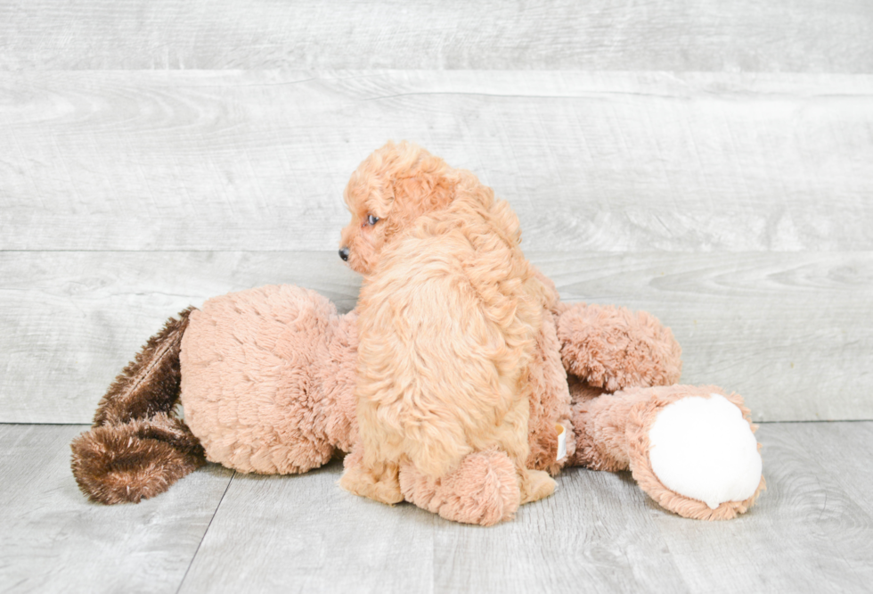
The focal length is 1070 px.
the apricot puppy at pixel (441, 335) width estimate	11.7 cm.
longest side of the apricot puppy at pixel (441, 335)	23.1 cm.
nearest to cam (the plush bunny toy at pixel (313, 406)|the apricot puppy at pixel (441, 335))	The apricot puppy.
